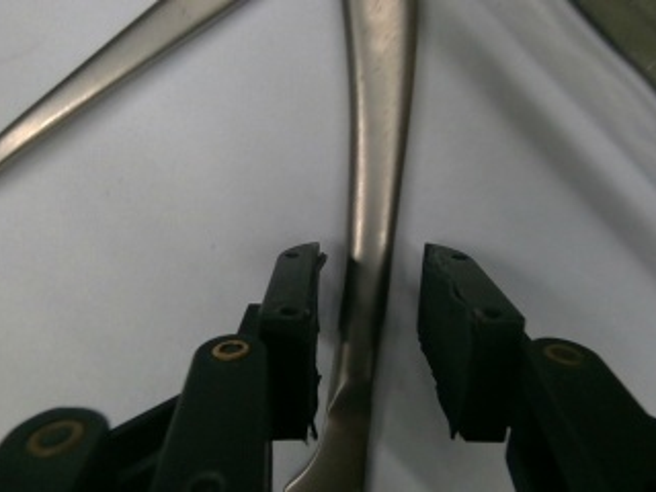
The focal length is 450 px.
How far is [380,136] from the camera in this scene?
10.6 centimetres

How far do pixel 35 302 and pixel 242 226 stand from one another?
0.056 meters

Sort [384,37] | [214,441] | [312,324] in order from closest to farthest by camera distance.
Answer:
1. [214,441]
2. [312,324]
3. [384,37]

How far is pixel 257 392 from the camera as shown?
60 mm

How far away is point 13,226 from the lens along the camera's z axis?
10.9 centimetres

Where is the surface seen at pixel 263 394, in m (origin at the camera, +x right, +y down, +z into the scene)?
(-0.009, 0.020, 0.060)

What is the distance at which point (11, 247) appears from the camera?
0.110 meters

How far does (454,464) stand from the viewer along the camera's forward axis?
0.113 meters

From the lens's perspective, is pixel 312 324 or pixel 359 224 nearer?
pixel 312 324

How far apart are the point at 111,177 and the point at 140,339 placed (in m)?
0.041

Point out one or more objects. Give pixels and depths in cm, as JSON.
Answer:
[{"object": "steel table knife", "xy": [380, 134], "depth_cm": 10.6}]

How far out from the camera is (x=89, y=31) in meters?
0.104

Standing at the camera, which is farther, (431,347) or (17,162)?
(17,162)

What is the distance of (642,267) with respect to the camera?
10.8 centimetres

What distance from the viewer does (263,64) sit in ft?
0.344

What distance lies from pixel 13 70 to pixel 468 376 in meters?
0.121

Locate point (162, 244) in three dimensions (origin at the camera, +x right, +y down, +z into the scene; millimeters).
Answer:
(-41, 0, 109)

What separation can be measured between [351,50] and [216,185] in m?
0.045
